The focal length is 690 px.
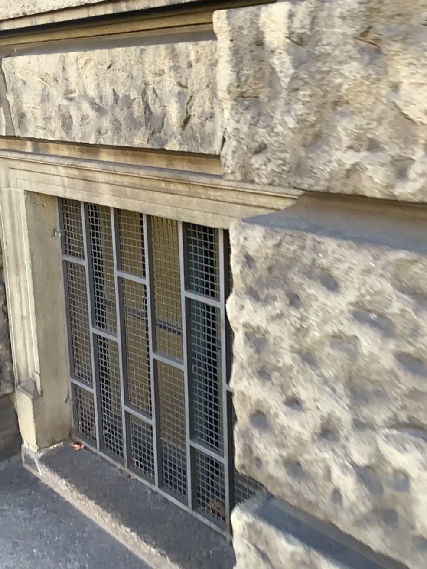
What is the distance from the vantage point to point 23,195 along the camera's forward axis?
246 centimetres

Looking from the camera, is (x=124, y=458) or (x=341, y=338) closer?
(x=341, y=338)

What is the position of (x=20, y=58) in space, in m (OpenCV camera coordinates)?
(-0.60, -0.70, 2.15)

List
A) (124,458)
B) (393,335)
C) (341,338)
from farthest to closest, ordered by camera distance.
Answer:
(124,458) → (341,338) → (393,335)

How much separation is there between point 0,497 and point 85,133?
1.39 meters

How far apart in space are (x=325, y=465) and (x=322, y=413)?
0.27 ft

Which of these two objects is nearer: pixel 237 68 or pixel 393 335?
pixel 393 335

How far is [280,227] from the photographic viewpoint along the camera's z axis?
1.00 metres

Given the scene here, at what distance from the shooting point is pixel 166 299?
218 cm

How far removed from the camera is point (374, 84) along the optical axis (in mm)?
830

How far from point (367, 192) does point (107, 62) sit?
117 cm

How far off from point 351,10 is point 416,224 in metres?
0.28

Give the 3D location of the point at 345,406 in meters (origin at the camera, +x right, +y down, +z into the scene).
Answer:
(0.18, 0.17, 0.97)

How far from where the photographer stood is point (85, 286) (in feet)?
8.31

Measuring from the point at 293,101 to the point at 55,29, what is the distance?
1.35 meters

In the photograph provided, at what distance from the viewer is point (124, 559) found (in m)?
2.19

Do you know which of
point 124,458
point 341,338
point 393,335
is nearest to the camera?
point 393,335

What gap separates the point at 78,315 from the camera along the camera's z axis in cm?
261

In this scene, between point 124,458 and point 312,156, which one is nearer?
point 312,156

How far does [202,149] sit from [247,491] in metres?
1.01

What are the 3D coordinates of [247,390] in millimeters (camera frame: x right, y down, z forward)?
(56, 172, 1136)

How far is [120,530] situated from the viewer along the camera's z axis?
229 cm

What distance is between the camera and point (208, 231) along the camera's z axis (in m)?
2.03
